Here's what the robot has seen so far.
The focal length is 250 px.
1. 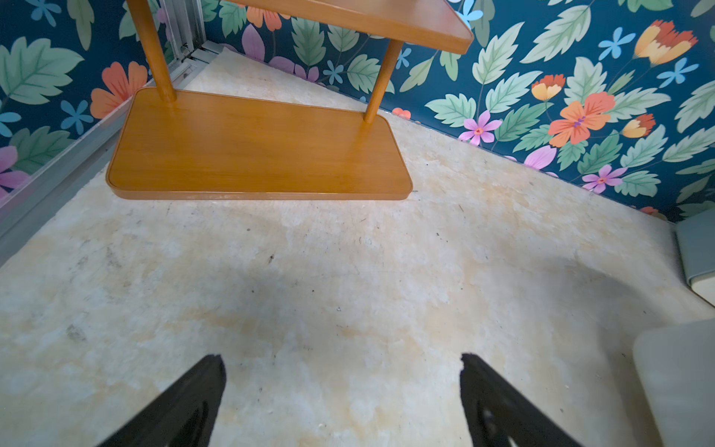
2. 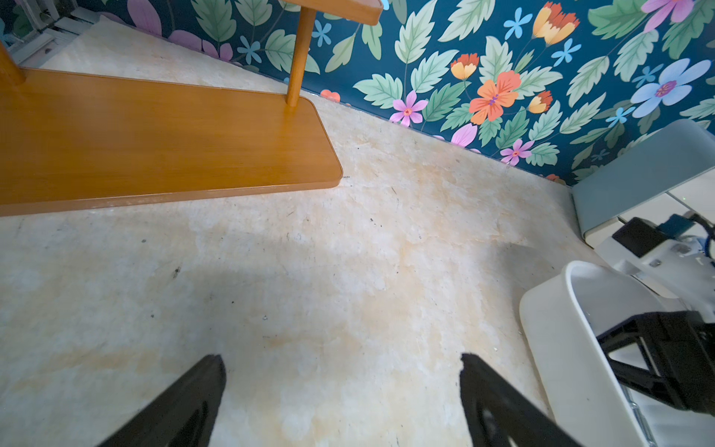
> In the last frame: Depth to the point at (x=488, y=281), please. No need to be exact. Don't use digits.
Two hundred ninety-three millimetres
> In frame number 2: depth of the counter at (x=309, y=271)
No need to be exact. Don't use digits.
Two hundred twenty-one millimetres
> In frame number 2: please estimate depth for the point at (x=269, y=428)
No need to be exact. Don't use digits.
One hundred fifty-six millimetres
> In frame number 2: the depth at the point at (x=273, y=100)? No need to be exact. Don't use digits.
Three hundred twelve millimetres
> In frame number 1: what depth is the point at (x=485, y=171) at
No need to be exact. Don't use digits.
Three hundred ninety-one millimetres
